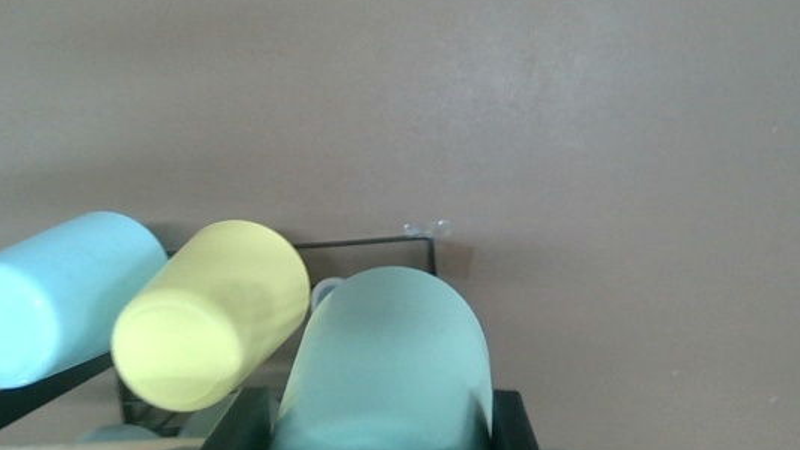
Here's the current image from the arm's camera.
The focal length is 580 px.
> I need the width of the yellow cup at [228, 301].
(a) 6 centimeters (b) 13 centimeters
(a)
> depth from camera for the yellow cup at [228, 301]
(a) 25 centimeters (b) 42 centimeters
(a)
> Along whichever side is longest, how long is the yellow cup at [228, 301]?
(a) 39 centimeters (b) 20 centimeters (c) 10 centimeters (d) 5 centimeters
(c)
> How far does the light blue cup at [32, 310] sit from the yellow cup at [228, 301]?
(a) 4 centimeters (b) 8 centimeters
(b)
